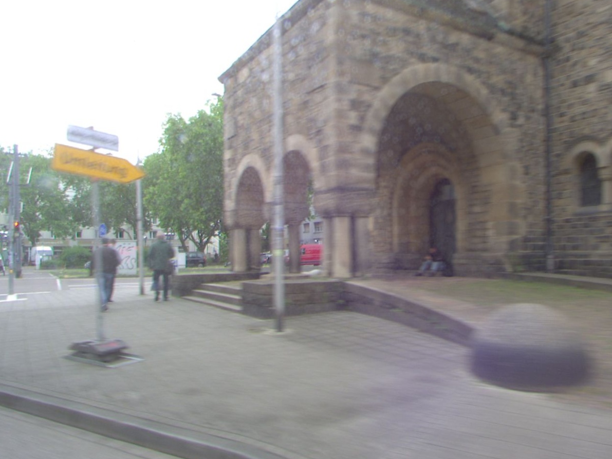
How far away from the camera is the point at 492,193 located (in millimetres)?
13624

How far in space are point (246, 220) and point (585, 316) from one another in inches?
415

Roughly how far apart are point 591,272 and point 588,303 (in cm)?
401

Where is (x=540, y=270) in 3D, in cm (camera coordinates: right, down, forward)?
(656, 109, 1349)

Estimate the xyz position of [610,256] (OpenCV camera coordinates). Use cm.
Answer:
(777, 65, 1215)

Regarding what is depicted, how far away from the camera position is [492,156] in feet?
44.5

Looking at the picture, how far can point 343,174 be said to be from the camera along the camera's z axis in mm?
10668

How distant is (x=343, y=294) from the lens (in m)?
10.4

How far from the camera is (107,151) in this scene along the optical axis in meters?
7.34

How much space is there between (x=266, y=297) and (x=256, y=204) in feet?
22.6

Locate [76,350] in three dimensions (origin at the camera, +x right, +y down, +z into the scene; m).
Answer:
(-3.03, 1.56, 7.01)

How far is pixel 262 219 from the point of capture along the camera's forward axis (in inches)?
640

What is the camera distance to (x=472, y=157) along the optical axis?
564 inches

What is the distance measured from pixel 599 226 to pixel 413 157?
6311 millimetres

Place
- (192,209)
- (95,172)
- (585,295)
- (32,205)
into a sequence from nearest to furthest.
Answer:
(95,172) < (585,295) < (192,209) < (32,205)

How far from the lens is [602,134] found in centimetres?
1253

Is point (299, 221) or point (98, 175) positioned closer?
point (98, 175)

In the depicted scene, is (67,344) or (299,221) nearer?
(67,344)

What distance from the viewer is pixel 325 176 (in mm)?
11116

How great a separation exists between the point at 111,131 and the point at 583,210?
11.7 metres

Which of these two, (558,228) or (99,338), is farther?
(558,228)

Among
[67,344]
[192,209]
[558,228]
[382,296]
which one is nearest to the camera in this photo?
[67,344]

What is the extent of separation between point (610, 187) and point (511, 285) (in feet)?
12.5
